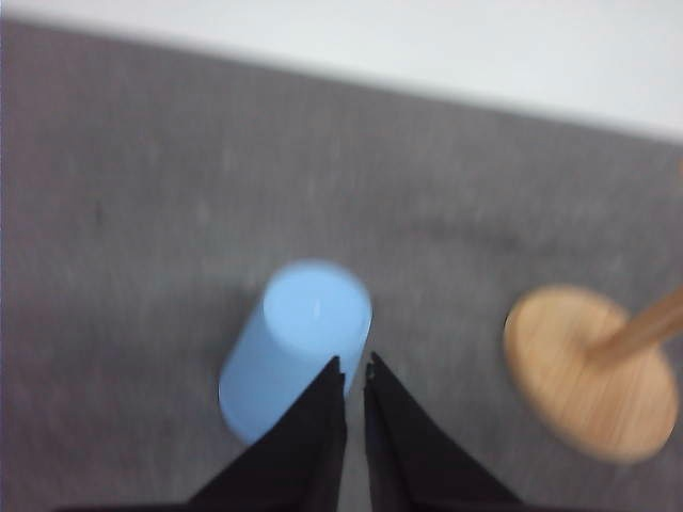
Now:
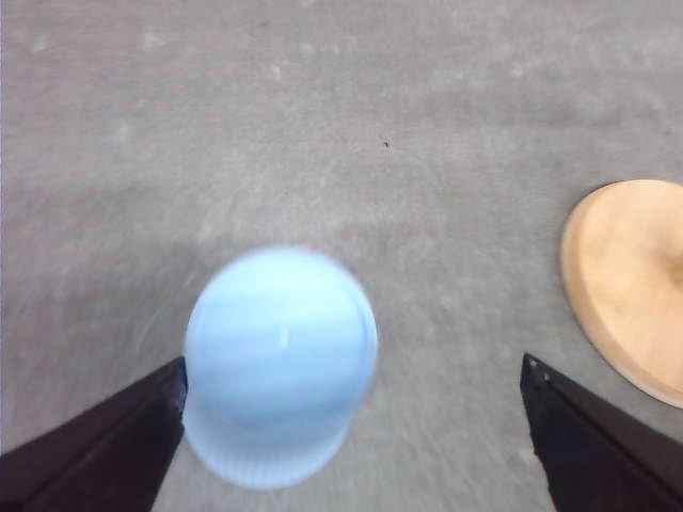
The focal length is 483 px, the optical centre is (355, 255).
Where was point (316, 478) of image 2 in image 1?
hidden
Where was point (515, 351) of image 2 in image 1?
[465, 393]
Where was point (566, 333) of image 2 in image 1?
[503, 387]
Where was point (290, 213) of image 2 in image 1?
hidden
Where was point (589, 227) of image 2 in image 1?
[524, 316]
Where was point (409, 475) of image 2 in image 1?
hidden
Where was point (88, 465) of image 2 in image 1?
on the gripper
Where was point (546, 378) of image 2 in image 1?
on the gripper
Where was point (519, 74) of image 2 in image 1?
[480, 212]
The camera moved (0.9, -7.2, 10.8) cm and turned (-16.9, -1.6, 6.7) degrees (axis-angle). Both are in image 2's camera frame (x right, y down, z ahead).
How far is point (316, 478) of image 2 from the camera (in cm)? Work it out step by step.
In image 1: hidden, so can't triangulate
Depth: about 23.4 cm
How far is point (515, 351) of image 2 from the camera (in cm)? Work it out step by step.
In image 1: (465, 393)
Lens distortion: small
Without the rotation = (465, 393) rotated by (16.9, 1.6, -6.7) degrees = (482, 234)
Parallax in y = 234 - 351 = -117 px
Pixels from centre = 234 - 255 = -21 px
Depth = (focal length * move down - pixels from centre * move ahead) / parallax = (483 * (-7.2) - (-21) * 10.8) / (-117) = (-3477.6 - (-226.8)) / (-117) = -3250.8 / (-117) = 27.8 cm
